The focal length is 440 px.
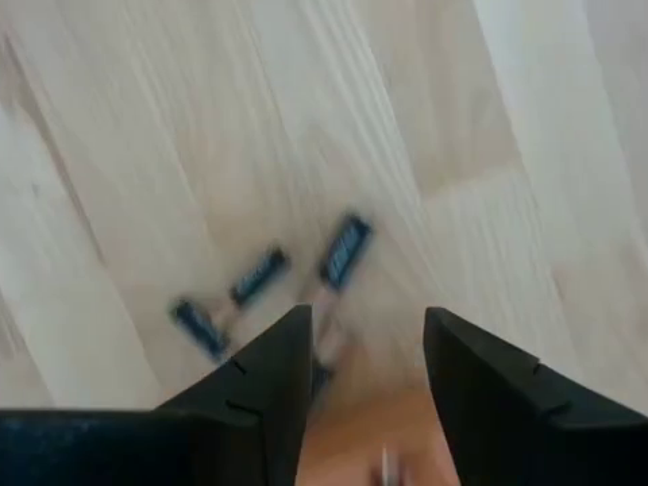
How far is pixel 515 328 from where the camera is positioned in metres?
0.20

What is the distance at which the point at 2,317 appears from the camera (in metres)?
0.19

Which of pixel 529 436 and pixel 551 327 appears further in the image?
pixel 551 327

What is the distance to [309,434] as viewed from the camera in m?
0.19

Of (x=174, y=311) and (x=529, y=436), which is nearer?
(x=529, y=436)

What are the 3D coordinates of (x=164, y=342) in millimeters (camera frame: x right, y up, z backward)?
(-71, -44, -194)

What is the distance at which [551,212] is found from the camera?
19.6 cm

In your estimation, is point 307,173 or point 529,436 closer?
point 529,436

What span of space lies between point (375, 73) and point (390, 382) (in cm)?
13.8

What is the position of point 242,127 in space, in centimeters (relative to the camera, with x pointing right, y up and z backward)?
(-3.4, 4.9, -18.6)

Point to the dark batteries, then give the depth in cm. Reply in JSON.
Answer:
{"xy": [257, 277], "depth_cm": 18.8}

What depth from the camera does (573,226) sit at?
0.20 m

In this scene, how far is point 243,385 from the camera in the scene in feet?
0.21

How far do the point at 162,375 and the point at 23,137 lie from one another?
0.12 meters

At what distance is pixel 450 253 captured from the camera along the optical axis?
0.642 feet

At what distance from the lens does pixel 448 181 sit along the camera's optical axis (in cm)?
19.2

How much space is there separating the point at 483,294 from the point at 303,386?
0.14 m

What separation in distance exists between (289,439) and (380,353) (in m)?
0.13
